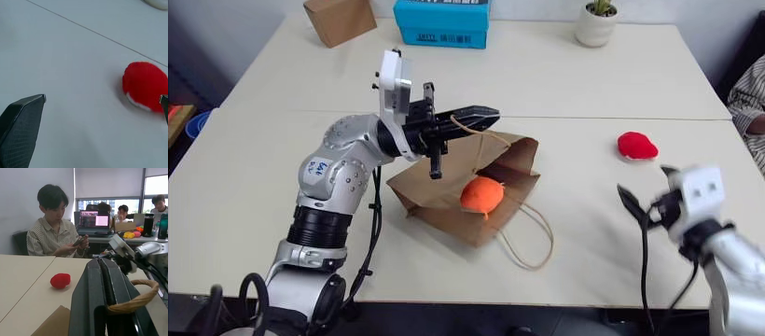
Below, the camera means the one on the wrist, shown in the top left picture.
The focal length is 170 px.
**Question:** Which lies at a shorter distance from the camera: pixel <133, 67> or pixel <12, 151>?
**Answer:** pixel <12, 151>

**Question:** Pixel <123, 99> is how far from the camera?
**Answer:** 202mm

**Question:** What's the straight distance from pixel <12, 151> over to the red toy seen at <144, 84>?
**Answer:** 154mm

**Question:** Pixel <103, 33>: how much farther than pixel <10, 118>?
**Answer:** 238mm

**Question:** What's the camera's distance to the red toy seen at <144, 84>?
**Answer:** 182mm

